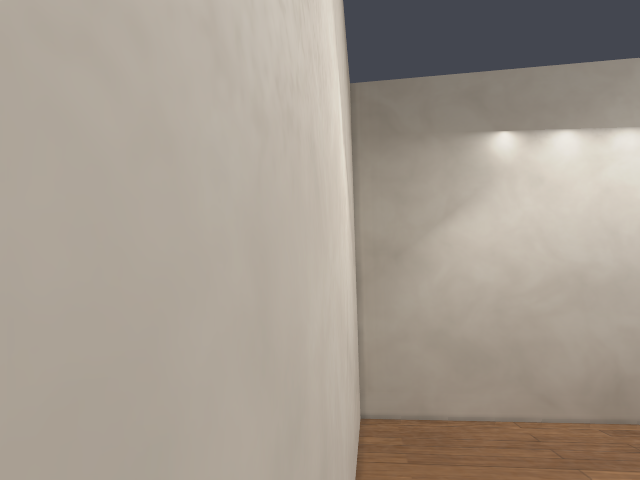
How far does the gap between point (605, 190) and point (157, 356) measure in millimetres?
3325

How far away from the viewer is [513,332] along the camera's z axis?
2573 mm

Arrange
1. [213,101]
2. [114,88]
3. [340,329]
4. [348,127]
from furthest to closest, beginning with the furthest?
[348,127] → [340,329] → [213,101] → [114,88]

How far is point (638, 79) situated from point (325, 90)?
3159 millimetres

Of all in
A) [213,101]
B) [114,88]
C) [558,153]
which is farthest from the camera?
[558,153]

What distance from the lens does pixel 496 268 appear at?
2.672 m

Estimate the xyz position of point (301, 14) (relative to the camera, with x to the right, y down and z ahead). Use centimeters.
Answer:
(-2.8, -34.7, 57.4)

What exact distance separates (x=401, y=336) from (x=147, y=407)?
2.675 meters

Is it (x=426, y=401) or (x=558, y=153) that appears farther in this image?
(x=558, y=153)

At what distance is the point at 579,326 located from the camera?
252.8 cm

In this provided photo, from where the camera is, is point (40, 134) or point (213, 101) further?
point (213, 101)

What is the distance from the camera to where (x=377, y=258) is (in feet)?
9.168

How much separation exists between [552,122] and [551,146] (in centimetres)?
19.6

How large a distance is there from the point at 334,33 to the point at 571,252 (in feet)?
7.544

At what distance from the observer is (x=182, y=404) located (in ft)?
0.556

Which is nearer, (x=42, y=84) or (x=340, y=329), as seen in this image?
(x=42, y=84)

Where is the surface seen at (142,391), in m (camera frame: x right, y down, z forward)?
(-0.067, 0.057, 0.140)

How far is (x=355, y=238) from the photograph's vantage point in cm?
284.6

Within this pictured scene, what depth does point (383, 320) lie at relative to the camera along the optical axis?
270.0cm

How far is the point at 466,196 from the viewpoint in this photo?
2802mm

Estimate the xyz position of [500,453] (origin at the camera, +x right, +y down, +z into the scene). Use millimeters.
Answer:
(922, 1090, 1906)

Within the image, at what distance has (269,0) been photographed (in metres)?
0.368

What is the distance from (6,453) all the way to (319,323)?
57.2 cm
